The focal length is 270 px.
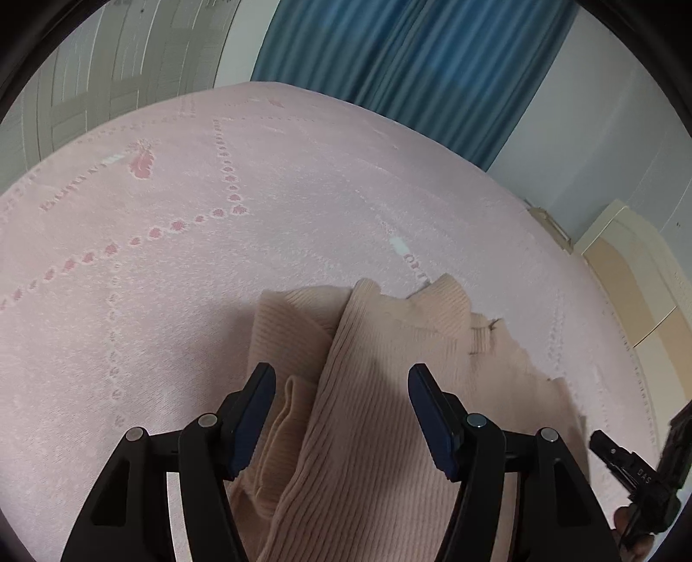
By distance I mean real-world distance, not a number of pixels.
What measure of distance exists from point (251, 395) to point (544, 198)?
2.473 meters

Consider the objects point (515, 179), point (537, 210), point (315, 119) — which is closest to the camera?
point (315, 119)

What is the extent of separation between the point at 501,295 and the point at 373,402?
0.318 m

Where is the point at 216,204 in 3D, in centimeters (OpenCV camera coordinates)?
(-14.0, -10.6, 25.9)

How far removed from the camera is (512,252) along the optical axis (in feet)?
1.686

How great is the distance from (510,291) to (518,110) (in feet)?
5.979

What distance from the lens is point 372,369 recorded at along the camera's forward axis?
0.167 metres

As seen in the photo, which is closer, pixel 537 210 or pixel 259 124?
pixel 259 124

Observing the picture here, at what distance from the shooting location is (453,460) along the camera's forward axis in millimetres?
64

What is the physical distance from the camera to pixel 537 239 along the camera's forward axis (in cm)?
75.1

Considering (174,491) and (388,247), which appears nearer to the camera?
(174,491)

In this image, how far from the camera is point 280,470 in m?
0.112

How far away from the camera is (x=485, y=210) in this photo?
63.8 centimetres

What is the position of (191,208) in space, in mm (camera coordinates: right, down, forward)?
(-162, -99, 243)

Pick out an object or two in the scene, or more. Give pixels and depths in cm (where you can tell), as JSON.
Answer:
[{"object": "beige ribbed knit garment", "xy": [380, 389], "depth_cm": 16.0}, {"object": "pink bedspread", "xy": [216, 259], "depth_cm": 21.4}, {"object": "cream cabinet", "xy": [640, 276]}]

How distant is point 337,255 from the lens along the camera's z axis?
0.273 meters

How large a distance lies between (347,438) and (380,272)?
188mm

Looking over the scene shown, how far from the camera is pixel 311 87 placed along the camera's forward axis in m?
1.409
